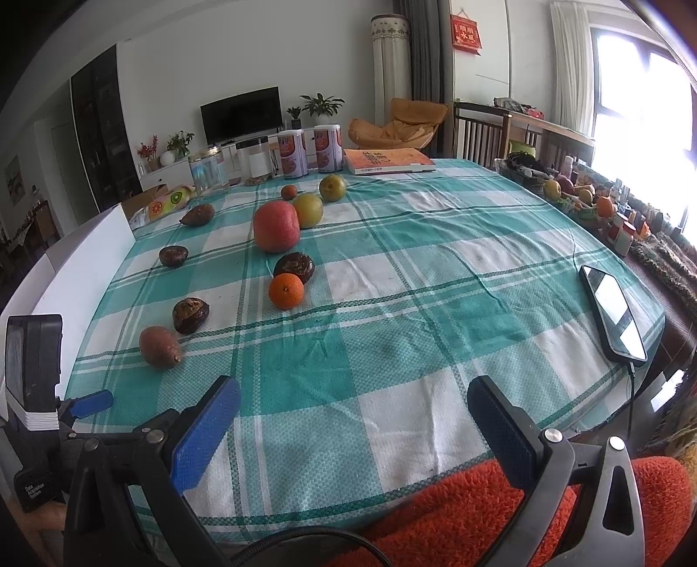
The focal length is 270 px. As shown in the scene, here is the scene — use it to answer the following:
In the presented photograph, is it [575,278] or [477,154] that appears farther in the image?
[477,154]

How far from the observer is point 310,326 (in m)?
0.242

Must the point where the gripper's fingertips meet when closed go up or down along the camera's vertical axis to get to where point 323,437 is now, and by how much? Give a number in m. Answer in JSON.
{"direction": "down", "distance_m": 0.057}

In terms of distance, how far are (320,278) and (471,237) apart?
0.223 meters

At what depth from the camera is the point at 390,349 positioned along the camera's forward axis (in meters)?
0.219

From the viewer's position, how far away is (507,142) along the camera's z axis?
1471 mm

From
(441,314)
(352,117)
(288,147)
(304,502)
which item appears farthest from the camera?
(352,117)

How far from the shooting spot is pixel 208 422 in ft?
0.255

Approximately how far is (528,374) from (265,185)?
63.2 cm

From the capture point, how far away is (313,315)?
250mm

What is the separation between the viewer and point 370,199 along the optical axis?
0.456 meters

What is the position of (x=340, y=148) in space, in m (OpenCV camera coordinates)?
(-0.030, -0.366, 0.577)

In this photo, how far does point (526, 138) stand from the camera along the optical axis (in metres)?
1.967

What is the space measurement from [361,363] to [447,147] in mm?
2615

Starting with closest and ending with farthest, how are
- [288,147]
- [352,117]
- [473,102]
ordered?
[288,147]
[473,102]
[352,117]

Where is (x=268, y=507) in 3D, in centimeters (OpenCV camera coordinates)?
(-5.4, 13.3, 12.8)

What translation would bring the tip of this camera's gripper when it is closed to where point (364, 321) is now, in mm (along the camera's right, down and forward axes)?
(10, -17, 115)

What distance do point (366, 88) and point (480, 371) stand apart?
3159 millimetres

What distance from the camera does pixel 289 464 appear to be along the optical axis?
0.151 meters

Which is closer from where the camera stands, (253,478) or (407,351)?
(253,478)

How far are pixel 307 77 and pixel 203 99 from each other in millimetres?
1136

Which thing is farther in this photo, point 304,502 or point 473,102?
point 473,102

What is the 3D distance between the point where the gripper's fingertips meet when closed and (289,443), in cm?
8.3

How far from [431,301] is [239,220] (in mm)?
362

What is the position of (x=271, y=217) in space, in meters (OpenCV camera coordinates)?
(-0.098, -0.099, 0.303)

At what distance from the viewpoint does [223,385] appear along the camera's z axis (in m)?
0.096

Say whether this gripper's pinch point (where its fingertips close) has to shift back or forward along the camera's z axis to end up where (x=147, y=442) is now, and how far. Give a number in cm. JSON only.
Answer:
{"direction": "back", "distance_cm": 7.3}
